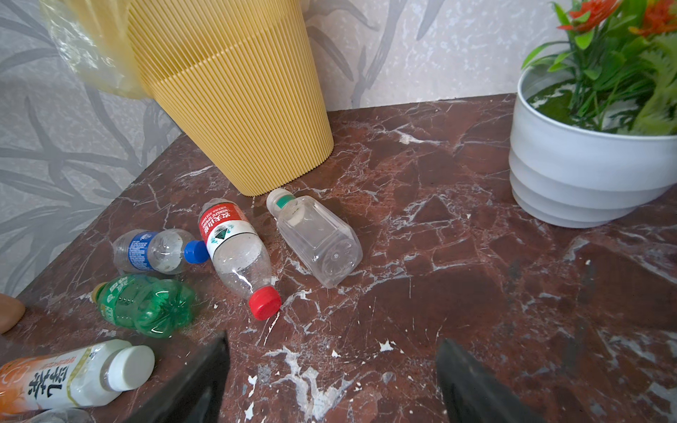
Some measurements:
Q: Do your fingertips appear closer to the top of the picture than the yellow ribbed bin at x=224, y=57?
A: No.
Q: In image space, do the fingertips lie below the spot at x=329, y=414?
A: No.
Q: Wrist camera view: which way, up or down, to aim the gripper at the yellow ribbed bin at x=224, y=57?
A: To aim directly at the yellow ribbed bin, the end effector must shift, in its own camera frame, up.
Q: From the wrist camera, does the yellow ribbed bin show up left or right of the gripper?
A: Horizontally, the yellow ribbed bin is offset from the gripper to the left.
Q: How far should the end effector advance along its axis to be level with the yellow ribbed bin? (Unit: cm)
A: For the fingertips to be even with the yellow ribbed bin, the arm must advance 24.8 centimeters.
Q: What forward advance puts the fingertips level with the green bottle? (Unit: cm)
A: Along the gripper's pointing direction, the green bottle lies ahead of the fingertips by 14.0 centimeters.
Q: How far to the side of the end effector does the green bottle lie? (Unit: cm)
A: The left/right displacement of the green bottle relative to the tool tip is 21.1 centimeters left.
